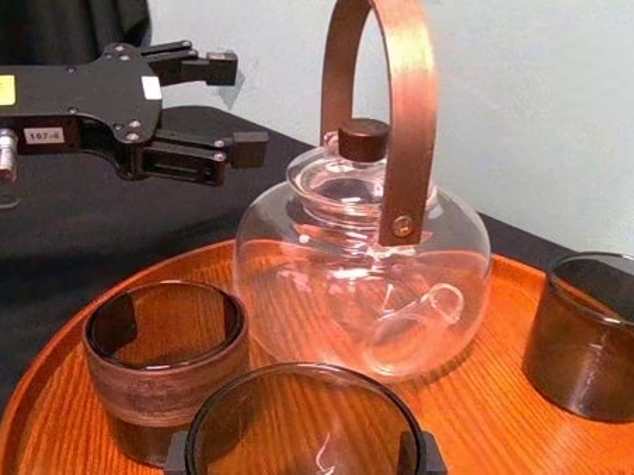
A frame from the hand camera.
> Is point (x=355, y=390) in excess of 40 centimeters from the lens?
No
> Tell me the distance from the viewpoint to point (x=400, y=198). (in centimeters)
23.9 centimeters
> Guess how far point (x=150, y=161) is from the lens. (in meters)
0.285 meters
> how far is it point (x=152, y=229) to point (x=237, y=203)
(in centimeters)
8.4 centimeters
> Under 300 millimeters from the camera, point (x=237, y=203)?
No
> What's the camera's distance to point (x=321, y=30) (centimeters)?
60.7 centimeters
